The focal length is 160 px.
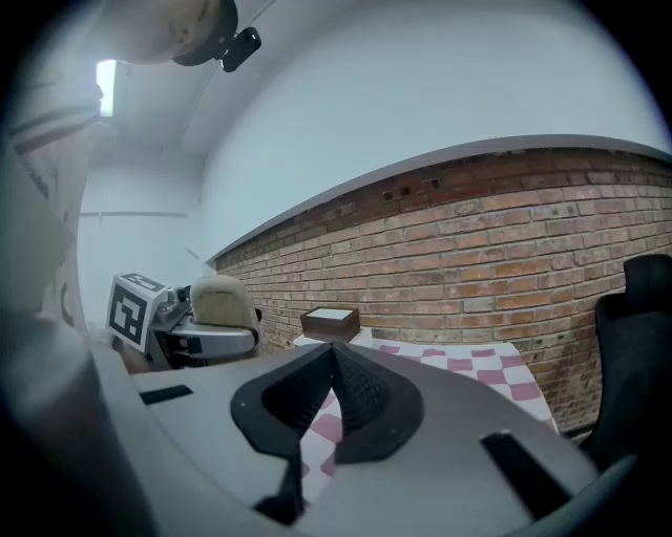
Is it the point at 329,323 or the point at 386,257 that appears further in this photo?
the point at 386,257

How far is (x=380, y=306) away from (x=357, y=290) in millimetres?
129

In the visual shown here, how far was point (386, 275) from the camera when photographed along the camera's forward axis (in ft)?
2.10

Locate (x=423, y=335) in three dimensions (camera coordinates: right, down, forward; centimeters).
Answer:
(34.9, 27.2, 56.4)

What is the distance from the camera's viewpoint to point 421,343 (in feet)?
1.86

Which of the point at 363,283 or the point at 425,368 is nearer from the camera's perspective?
the point at 425,368

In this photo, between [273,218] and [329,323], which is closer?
[329,323]

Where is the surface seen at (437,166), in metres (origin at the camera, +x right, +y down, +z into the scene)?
(0.382, -0.385, 0.485)

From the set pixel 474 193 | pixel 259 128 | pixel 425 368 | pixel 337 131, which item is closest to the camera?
pixel 425 368

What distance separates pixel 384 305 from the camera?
65.5cm

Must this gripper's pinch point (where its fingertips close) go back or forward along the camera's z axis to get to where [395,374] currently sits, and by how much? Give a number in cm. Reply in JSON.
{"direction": "back", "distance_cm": 4.1}

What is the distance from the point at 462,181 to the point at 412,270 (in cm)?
38.4

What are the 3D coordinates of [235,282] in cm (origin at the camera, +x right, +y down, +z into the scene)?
(-12.6, 1.9, 18.0)

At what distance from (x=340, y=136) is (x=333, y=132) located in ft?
0.18

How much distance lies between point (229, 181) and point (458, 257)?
1.73 metres

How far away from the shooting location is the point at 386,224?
0.63 meters

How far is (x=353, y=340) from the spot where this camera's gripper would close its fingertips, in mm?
489

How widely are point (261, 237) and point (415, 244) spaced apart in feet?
3.48

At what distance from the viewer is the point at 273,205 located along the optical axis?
82.0 centimetres

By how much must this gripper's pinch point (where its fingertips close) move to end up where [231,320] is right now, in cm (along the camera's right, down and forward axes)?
(-12.0, 1.1, 6.0)

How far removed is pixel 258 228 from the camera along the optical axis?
974 millimetres

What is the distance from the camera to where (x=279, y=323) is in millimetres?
1100

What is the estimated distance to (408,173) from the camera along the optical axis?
54.9 cm

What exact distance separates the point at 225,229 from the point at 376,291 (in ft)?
4.60

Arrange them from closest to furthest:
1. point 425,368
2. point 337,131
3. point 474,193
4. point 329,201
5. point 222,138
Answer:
point 425,368 → point 474,193 → point 337,131 → point 329,201 → point 222,138

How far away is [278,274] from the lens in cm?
105.6

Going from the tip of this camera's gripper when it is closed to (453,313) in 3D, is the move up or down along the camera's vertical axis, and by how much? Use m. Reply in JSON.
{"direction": "down", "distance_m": 0.116}
